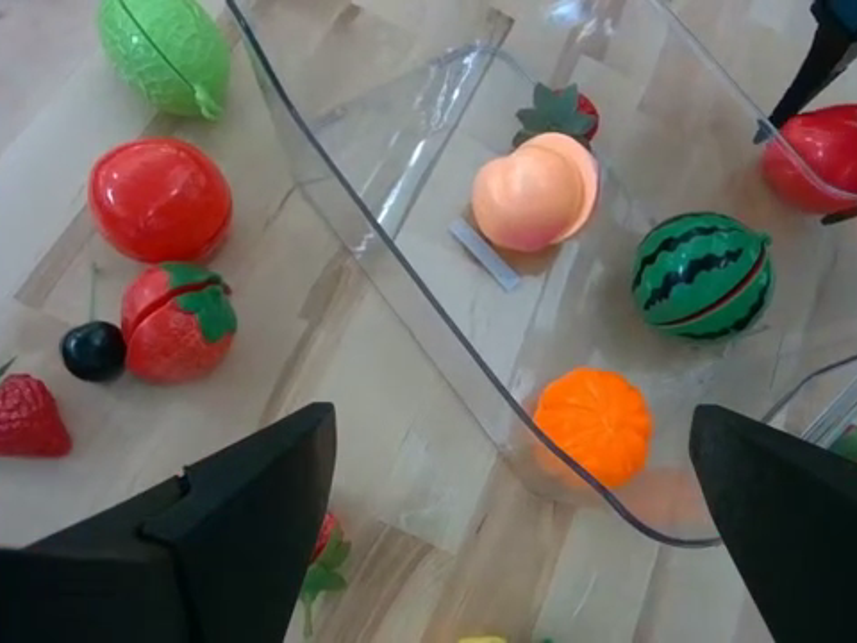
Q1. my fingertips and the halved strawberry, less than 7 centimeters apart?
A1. no

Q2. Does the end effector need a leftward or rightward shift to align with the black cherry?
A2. Measured against the claw, the black cherry lies left.

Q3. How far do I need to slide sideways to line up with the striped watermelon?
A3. The side offset from the fingertips to the striped watermelon works out to 9.2 centimeters right.

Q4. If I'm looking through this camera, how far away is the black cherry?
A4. Seen from the camera, the black cherry lies at a depth of 22.6 centimeters.

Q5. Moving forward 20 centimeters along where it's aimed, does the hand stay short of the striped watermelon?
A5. no

